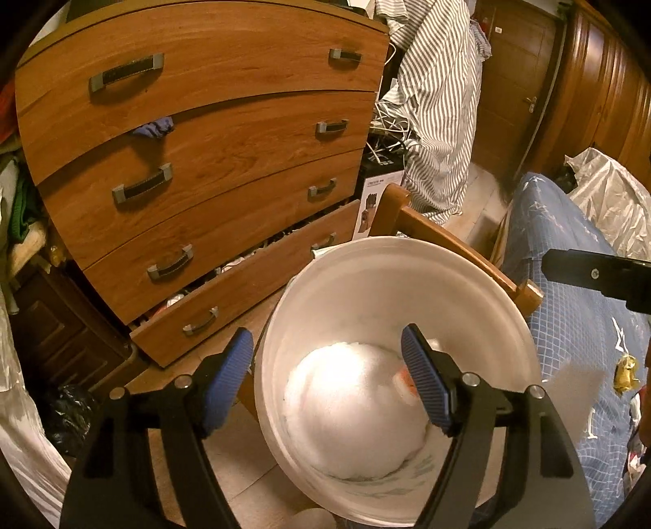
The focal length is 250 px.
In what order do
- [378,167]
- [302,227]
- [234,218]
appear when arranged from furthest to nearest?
[378,167] > [302,227] > [234,218]

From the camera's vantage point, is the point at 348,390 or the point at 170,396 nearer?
the point at 170,396

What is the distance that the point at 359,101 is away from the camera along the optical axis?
50.0cm

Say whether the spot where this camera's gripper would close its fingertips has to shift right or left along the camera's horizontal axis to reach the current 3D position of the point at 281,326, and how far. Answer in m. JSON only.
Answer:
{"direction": "left", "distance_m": 0.031}

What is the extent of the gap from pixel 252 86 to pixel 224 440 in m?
0.738

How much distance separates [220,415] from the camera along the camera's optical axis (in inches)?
2.79

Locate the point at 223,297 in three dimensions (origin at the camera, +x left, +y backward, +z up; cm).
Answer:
(25.1, -56.1, -6.6)

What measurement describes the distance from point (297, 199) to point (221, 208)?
8.16 inches

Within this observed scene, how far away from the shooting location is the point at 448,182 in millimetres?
1069

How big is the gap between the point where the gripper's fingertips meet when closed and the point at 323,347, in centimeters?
17.7

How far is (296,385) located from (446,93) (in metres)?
1.191

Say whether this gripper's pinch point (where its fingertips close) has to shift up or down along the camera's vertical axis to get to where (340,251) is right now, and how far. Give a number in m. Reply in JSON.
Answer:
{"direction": "up", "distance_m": 0.050}

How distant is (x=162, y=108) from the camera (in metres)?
0.222

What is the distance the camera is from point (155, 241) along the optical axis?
0.349 meters

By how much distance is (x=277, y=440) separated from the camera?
0.100m

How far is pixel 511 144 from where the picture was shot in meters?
1.615

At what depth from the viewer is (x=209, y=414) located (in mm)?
64

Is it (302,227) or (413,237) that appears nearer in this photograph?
(413,237)

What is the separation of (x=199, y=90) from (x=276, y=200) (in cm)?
30.6

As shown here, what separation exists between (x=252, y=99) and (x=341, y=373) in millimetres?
428

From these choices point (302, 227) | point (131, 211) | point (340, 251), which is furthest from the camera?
point (302, 227)

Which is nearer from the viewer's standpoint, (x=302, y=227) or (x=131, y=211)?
(x=131, y=211)

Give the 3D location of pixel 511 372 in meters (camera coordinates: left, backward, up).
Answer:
(-0.166, -0.167, -0.093)

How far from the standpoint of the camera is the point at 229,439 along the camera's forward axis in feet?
1.553

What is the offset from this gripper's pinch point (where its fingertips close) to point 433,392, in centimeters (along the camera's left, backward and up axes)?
(-3.8, 5.5, -0.9)

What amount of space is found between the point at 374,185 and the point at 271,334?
73.1cm

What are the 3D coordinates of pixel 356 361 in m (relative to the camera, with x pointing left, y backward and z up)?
(-0.037, -0.305, -0.118)
